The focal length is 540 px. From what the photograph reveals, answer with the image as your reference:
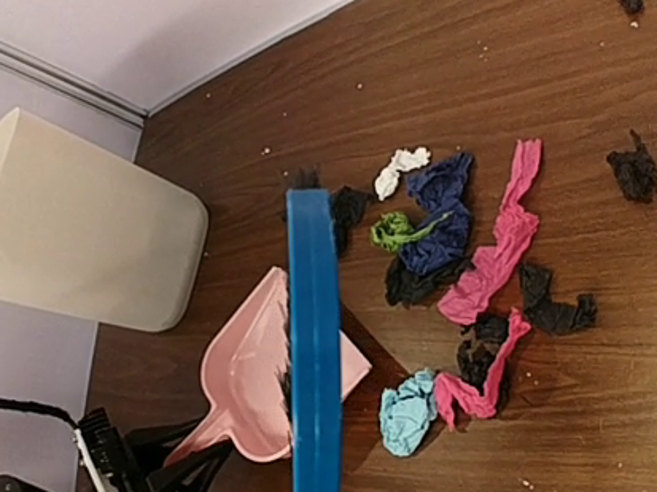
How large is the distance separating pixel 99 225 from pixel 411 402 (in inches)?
14.35

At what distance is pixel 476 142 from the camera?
16.81 inches

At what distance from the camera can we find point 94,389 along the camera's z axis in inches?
29.24

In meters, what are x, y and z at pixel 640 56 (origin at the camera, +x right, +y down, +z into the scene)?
(0.235, -0.146, 0.346)

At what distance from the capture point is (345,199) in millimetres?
482

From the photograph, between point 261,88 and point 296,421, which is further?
point 261,88

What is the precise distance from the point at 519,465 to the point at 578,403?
0.057m

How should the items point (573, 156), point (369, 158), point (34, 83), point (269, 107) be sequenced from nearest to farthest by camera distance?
1. point (573, 156)
2. point (369, 158)
3. point (269, 107)
4. point (34, 83)

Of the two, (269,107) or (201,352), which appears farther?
(269,107)

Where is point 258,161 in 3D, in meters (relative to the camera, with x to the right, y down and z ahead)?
(-0.081, -0.099, 0.625)

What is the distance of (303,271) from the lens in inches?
3.50

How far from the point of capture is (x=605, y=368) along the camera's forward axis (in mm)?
304

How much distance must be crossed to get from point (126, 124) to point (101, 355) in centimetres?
42.5

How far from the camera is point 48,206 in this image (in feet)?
1.593

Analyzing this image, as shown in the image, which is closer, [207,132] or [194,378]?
[194,378]

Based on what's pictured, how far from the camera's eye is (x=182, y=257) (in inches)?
24.20

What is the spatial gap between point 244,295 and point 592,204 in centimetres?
36.0

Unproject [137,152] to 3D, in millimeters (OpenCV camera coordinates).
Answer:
(-328, -166, 885)

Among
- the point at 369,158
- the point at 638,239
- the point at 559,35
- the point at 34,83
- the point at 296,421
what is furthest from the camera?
the point at 34,83

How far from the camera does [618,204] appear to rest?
332 millimetres

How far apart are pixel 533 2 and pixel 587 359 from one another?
0.312m

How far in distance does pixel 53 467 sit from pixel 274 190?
1.883 feet

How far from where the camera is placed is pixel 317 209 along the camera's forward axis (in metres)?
0.100
